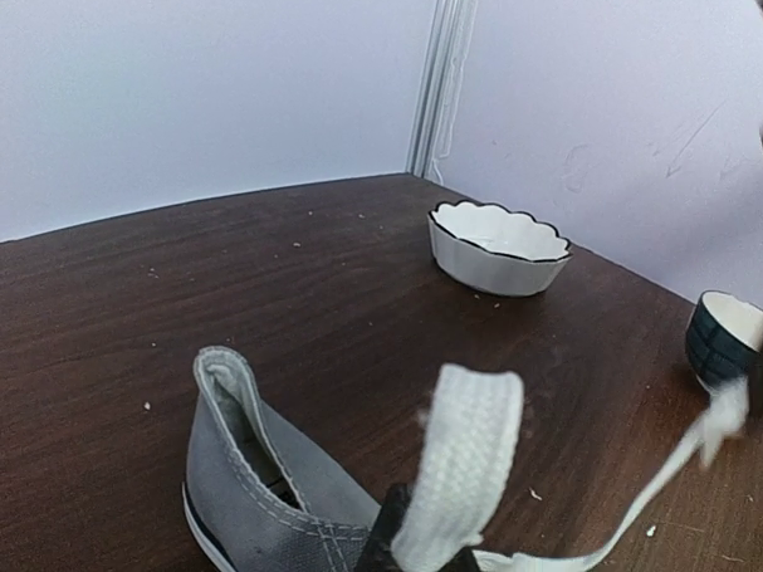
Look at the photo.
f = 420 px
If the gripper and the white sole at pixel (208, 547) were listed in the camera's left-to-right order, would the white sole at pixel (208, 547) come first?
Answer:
yes
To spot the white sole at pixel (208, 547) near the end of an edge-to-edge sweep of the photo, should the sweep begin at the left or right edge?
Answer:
right
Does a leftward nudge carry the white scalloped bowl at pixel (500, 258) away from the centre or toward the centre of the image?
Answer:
toward the centre
